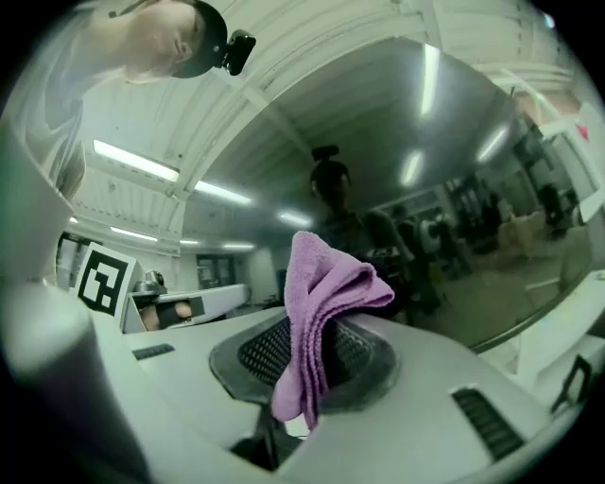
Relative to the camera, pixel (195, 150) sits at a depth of 55.4 in.
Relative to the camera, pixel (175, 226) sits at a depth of 114.7 in.
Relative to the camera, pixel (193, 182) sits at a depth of 74.4 in.
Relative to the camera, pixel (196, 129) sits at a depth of 45.4 in.
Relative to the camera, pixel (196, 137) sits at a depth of 49.2 in.
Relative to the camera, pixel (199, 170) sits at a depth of 67.9 in.
